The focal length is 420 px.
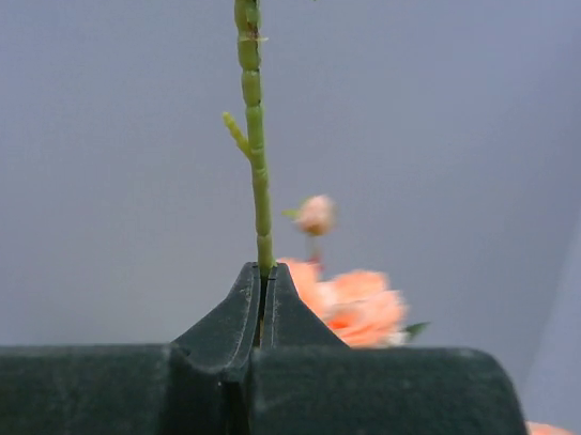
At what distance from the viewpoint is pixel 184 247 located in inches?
27.62

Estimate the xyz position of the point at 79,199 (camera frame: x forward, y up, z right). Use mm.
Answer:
(678, 30, -345)

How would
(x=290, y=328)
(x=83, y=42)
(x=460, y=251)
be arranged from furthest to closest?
(x=460, y=251) → (x=83, y=42) → (x=290, y=328)

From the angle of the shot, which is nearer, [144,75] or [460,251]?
[144,75]

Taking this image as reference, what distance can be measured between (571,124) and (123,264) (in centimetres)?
75.3

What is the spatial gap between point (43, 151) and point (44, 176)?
0.042 meters

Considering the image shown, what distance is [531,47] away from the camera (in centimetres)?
61.0

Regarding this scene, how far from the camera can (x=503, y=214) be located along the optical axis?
68.5 cm

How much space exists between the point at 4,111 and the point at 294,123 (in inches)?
17.63

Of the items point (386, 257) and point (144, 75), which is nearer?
point (144, 75)

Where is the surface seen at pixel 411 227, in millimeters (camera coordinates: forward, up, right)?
(701, -16, 201)

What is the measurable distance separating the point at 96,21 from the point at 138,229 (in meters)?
0.316

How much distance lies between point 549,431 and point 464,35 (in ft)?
1.685

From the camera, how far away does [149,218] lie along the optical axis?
68.5cm

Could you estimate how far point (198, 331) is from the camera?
0.287ft

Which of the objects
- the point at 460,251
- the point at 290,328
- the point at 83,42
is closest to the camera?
the point at 290,328

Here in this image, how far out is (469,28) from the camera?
1.977 ft

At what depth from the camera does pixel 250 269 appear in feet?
0.440

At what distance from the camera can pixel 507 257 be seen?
0.706m

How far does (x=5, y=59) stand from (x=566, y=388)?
3.247 feet

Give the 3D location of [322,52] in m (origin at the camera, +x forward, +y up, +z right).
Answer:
(0.624, 0.245, 0.048)

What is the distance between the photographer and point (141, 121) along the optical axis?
0.631 metres

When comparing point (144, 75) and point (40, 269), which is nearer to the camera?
point (144, 75)
